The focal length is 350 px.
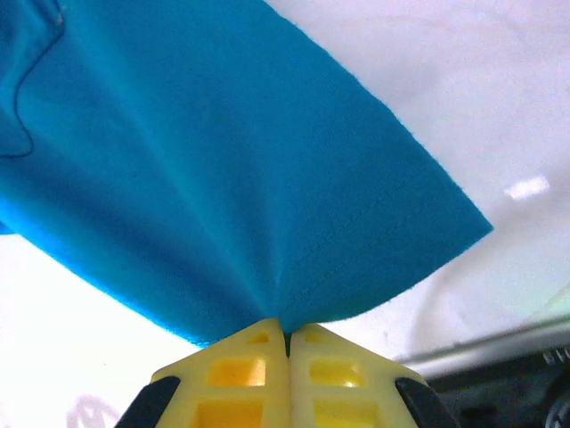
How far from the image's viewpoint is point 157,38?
0.15 m

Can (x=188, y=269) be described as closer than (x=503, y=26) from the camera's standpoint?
No

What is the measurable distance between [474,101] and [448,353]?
115mm

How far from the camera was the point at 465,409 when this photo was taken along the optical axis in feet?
0.56

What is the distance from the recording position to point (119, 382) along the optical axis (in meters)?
0.24

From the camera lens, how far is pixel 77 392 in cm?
26.2

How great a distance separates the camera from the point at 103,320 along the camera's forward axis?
0.749 ft

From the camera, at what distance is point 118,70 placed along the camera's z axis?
0.16 metres

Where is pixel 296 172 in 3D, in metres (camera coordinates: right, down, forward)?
(0.005, -0.017, 0.144)

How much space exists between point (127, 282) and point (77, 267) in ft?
0.10

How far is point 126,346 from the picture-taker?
0.23 meters

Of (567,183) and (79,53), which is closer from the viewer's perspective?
(567,183)

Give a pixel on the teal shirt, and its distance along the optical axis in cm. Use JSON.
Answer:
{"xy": [206, 160], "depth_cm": 15.7}

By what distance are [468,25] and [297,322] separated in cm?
11.9

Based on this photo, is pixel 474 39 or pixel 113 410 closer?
pixel 474 39

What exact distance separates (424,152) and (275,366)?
10.4cm

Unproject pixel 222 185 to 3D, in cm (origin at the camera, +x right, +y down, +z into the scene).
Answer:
(-2.7, -1.3, 15.7)

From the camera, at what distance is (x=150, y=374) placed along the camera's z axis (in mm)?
232
